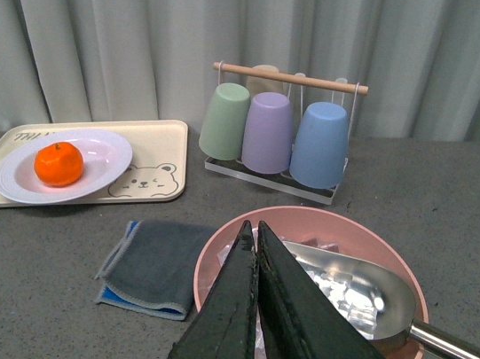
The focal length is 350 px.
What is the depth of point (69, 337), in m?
0.374
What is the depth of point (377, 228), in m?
0.515
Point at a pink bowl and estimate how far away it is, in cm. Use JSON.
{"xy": [297, 223], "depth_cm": 40.1}
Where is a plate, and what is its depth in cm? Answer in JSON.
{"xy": [106, 151], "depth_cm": 66.8}
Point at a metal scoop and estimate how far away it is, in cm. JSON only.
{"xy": [397, 323], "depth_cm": 27.2}
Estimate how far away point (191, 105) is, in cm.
75.5
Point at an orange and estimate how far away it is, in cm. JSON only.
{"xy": [59, 163], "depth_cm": 56.9}
